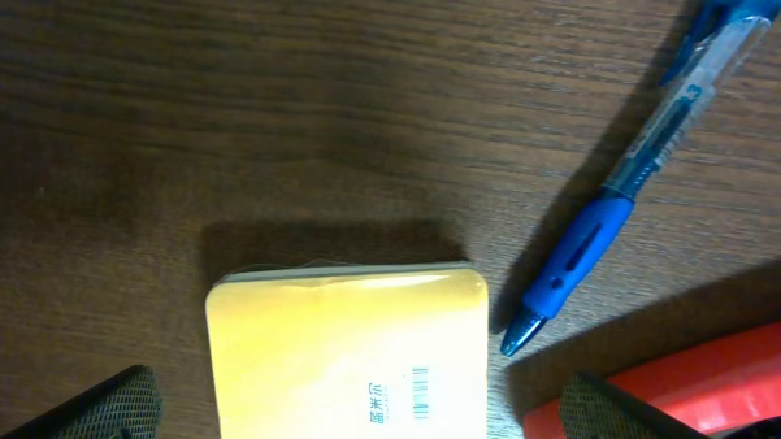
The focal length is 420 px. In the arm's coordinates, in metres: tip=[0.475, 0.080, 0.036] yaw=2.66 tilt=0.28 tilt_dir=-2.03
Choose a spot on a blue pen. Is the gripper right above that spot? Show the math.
Blue pen: pixel (733, 21)
Going straight down, the gripper lands at: (362, 340)
Gap right in the picture ≈ 0.098 m
Gap up in the picture ≈ 0.089 m
Picture right, in the arm's axes = (cos(yaw), sin(yaw)) = (cos(2.66), sin(2.66)) = (-0.886, 0.463)
Picture up, in the arm's axes = (-sin(yaw), cos(yaw)) = (-0.463, -0.886)
Move = gap right * picture right + gap up * picture up = 0.098 * (-0.886, 0.463) + 0.089 * (-0.463, -0.886) = (-0.128, -0.033) m
New position = tip + move = (0.475, 0.080) + (-0.128, -0.033) = (0.347, 0.047) m
Length of the move = sqrt((-0.128)^2 + (-0.033)^2) = 0.132 m
Lined up (within 0.02 m)? 0.132 >= 0.02, so no
